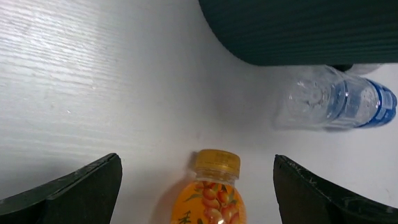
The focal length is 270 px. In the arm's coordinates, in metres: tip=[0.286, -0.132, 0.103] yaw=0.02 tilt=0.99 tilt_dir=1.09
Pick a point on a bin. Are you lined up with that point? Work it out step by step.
Bin: at (323, 12)
Where the gripper would land if it went straight down: (135, 144)
Gap right in the image ≈ 0.069 m
Gap up in the image ≈ 0.085 m
Image right, in the arm's axes = (cos(yaw), sin(yaw)) = (cos(0.02), sin(0.02)) = (1.000, 0.020)
Image up, in the arm's axes = (-sin(yaw), cos(yaw)) = (-0.020, 1.000)
Move = gap right * image right + gap up * image up = 0.069 * (1.000, 0.020) + 0.085 * (-0.020, 1.000) = (0.067, 0.086) m
Goal = tip + move = (0.286, -0.132) + (0.067, 0.086) = (0.353, -0.046) m
Length of the move = sqrt(0.067^2 + 0.086^2) = 0.109 m
Lined up (within 0.02 m)? 0.109 >= 0.02, so no
